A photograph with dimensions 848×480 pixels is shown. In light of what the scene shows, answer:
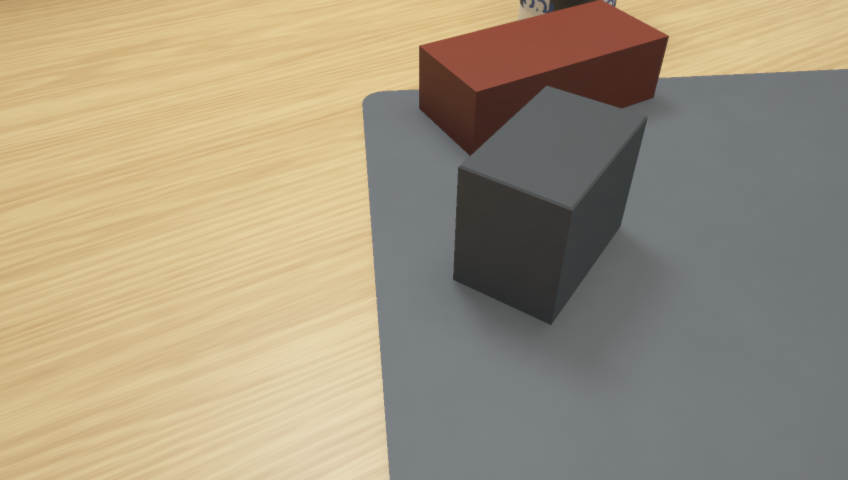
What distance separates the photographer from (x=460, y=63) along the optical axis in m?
0.38

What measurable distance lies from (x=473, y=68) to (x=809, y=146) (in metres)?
0.20

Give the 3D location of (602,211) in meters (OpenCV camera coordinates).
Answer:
(0.074, -0.012, 0.291)

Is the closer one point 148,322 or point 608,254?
point 148,322

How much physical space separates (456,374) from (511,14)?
34.5 centimetres

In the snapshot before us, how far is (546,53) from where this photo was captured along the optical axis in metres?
0.39

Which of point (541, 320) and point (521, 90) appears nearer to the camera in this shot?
point (541, 320)

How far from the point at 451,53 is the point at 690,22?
23.4 cm

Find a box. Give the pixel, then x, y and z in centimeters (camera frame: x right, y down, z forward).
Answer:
(544,200), at (4.4, -1.4, 25.4)

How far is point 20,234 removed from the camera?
1.101 feet

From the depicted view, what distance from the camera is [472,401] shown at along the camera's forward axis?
26.2 cm

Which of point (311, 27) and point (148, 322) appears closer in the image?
point (148, 322)

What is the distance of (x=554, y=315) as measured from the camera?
0.29 m

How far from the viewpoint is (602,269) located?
316mm

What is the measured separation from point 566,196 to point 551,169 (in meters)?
0.02

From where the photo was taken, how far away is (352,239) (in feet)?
1.10

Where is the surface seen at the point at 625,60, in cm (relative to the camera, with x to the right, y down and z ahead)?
(11.5, -10.2, 39.8)

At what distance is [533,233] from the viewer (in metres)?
0.27
